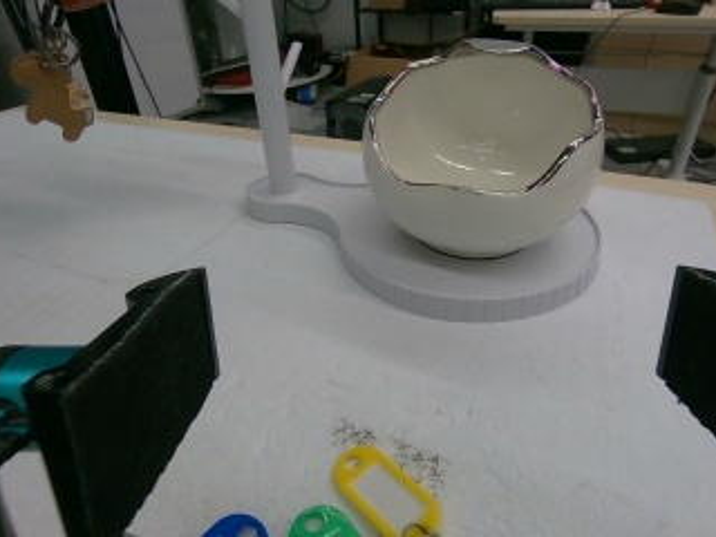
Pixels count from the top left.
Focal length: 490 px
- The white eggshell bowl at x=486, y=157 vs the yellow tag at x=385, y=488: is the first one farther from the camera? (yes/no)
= Yes.
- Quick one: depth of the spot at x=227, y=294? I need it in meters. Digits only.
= 0.292
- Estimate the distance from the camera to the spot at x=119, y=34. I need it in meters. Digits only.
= 1.346
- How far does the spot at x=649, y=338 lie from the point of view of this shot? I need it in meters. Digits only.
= 0.238
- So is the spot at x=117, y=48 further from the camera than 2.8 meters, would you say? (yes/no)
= No.
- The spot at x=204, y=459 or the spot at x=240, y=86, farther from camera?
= spot at x=240, y=86
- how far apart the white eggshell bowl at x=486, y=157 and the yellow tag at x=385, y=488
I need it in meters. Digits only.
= 0.225
